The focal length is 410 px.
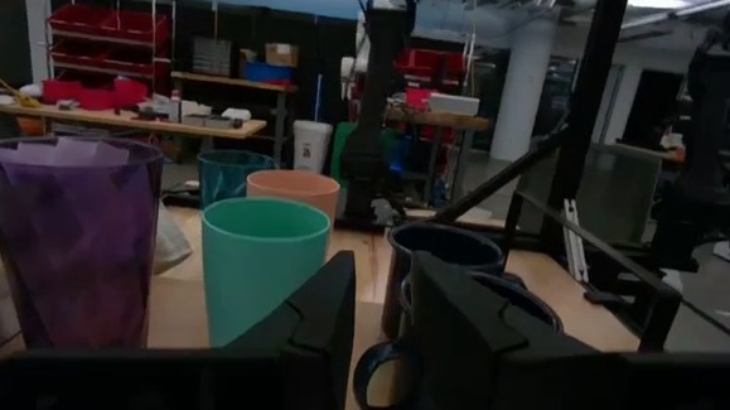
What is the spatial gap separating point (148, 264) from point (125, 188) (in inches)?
2.31

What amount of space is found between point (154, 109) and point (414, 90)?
1.52 meters

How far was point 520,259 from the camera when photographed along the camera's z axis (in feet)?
2.47

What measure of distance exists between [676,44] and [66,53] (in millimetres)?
6375

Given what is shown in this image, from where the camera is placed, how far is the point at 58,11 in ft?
10.89

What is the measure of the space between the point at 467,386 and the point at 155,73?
397.9 centimetres

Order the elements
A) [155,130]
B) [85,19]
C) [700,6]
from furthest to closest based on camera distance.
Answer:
[700,6] > [85,19] > [155,130]

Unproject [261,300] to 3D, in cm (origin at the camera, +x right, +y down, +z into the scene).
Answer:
(-5.8, 5.4, 22.6)

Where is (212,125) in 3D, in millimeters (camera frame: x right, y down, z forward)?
(-786, -409, 2071)

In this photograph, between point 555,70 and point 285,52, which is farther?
point 555,70

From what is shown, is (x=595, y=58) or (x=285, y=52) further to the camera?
(x=285, y=52)

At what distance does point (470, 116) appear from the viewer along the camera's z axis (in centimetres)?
233.1

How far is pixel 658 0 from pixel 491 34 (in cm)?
180.2

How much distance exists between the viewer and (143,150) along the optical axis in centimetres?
27.0

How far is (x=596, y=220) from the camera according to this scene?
5.377 ft

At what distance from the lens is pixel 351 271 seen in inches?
3.54

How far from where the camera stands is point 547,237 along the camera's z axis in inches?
31.54

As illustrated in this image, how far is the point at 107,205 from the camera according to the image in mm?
217

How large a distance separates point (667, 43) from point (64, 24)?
6.25 metres

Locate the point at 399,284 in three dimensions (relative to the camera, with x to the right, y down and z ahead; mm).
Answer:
(28, 67, 346)

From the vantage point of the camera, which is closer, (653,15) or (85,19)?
(85,19)

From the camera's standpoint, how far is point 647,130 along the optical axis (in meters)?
4.92

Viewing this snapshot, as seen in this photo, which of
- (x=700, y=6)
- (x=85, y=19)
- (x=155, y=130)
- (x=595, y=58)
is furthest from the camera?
(x=700, y=6)
